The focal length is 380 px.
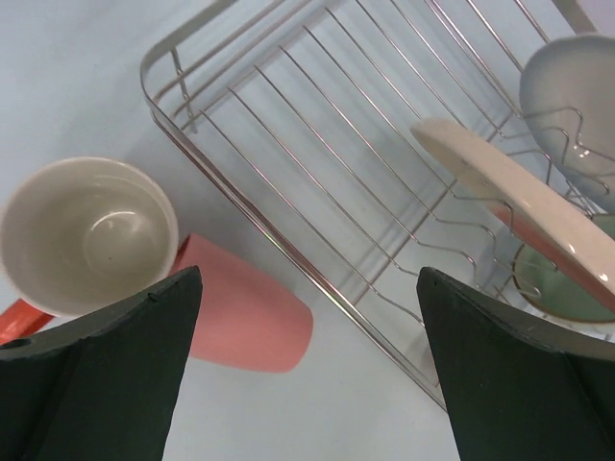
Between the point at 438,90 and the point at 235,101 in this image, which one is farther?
the point at 438,90

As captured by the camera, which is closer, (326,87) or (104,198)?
(104,198)

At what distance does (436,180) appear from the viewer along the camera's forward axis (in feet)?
1.231

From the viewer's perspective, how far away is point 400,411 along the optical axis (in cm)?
34.8

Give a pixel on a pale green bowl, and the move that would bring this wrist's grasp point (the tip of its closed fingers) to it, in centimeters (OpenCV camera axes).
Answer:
(567,289), offset (21.3, 3.2, 15.8)

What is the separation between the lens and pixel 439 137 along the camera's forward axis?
0.211 metres

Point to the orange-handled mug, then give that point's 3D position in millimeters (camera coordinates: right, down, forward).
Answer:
[91, 235], at (-153, 3, 258)

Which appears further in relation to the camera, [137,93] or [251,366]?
[137,93]

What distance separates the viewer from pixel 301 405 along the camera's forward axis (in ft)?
1.044

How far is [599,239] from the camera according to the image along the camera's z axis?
0.509 feet

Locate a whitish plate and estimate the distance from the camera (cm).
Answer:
(519, 197), 16.9 cm

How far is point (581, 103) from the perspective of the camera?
288mm

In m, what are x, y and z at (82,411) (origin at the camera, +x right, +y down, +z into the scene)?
(-0.046, 0.036, 0.073)

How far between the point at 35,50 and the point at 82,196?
0.483 feet

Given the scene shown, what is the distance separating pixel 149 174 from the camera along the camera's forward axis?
11.80 inches

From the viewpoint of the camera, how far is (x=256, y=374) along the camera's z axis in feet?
1.010

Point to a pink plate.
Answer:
[543,252]

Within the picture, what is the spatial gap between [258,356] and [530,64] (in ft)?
1.056

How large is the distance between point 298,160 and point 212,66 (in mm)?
110

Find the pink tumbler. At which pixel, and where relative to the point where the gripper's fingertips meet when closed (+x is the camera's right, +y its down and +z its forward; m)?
(245, 311), offset (-0.040, 0.034, 0.085)

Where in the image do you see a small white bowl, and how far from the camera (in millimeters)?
(567, 86), 291 millimeters

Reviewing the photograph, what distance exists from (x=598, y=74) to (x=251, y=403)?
0.360m

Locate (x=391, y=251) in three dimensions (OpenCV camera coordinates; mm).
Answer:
(75, 19, 353)
